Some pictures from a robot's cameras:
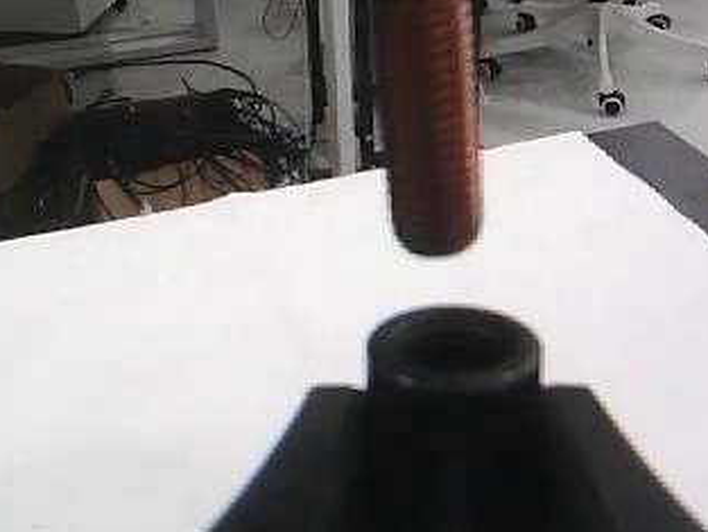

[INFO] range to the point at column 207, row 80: 111.1 inches.
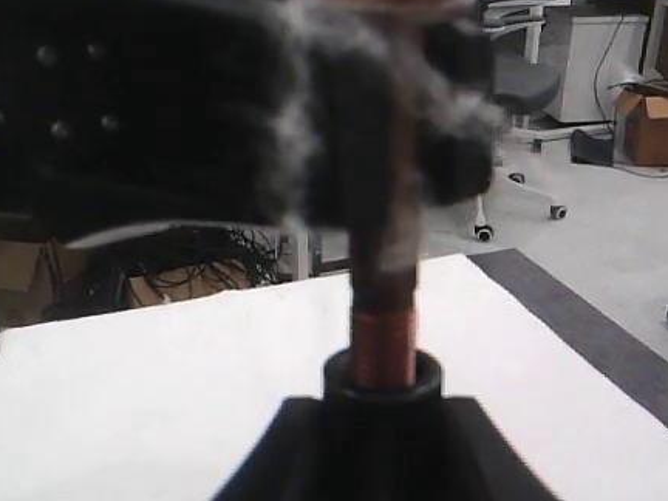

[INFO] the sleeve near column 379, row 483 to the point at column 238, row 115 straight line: 2.2 inches.
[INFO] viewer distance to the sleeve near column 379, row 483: 4.2 inches.
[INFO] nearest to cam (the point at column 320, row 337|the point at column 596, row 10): The point at column 320, row 337.
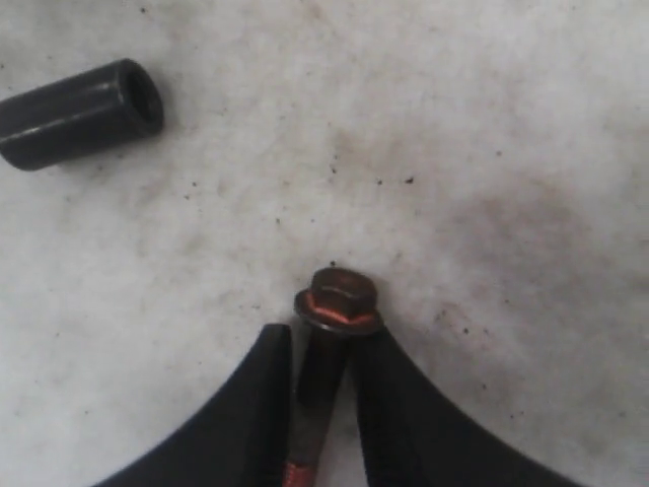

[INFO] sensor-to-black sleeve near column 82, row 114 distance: 4.3 inches.
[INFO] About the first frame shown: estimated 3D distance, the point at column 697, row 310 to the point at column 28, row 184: 66.8 inches.
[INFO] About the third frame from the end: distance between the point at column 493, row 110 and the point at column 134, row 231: 74.3 inches.
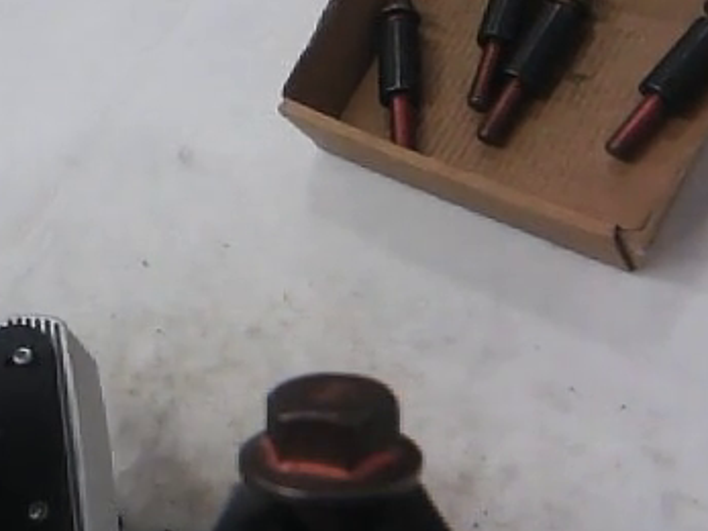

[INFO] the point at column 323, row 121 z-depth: 15.7 inches.
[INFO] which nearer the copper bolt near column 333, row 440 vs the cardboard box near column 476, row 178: The copper bolt.
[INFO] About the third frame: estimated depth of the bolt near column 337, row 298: 4.2 inches.
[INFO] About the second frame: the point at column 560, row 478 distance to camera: 22.3 inches.
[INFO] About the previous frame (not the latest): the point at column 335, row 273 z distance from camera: 4.5 inches.
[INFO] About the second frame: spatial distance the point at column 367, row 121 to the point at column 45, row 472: 22.5 inches.
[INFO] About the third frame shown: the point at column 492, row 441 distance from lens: 2.8 inches.
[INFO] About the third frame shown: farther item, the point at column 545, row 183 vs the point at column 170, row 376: The point at column 170, row 376.
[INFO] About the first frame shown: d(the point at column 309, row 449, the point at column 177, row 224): 28.0 inches.
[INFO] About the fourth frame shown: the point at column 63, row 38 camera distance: 20.8 inches.
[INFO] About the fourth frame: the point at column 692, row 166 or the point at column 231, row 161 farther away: The point at column 231, row 161.
